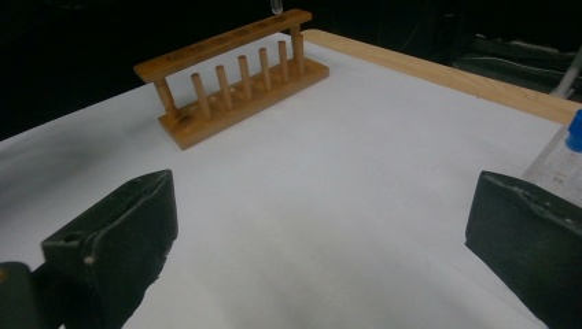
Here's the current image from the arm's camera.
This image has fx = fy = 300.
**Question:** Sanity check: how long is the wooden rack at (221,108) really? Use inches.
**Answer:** 8.2 inches

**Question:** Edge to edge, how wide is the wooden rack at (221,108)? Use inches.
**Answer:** 4.0 inches

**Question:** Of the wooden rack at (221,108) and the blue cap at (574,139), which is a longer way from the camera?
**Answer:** The wooden rack

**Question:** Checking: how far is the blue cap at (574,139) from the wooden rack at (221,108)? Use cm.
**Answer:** 33.1 centimeters

